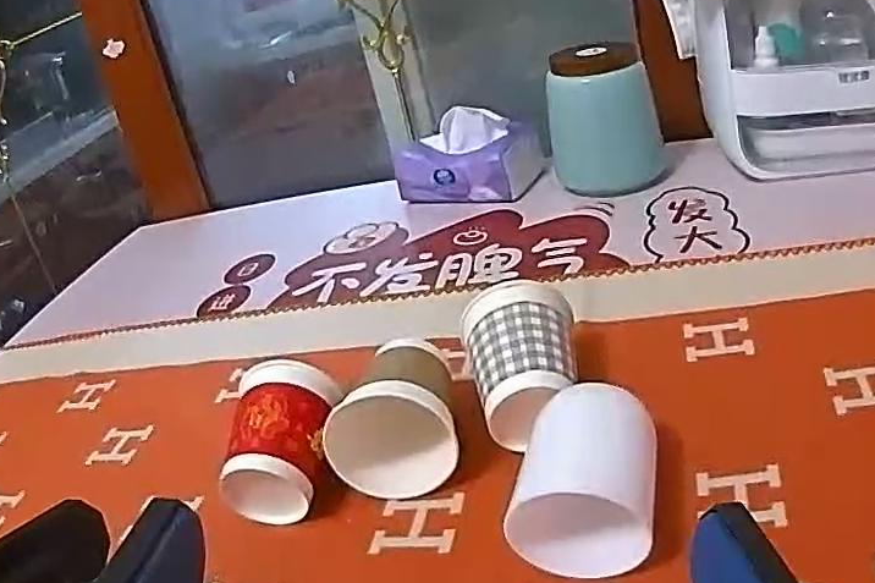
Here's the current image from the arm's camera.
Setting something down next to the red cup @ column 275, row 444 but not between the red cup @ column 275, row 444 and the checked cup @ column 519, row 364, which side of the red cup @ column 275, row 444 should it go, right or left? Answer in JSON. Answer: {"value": "left"}
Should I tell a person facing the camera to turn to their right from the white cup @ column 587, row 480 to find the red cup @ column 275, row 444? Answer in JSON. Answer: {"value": "yes"}
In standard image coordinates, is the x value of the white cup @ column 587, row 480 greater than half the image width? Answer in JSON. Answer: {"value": "yes"}
